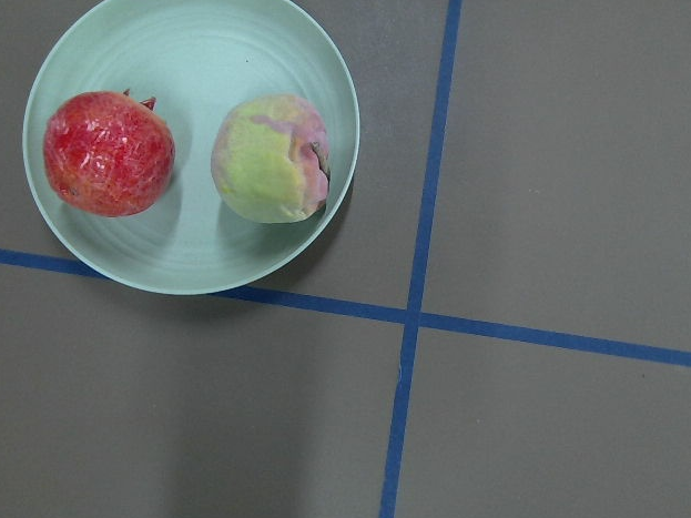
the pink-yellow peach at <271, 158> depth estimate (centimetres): 30
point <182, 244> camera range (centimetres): 36
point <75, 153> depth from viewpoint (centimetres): 29
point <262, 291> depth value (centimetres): 36
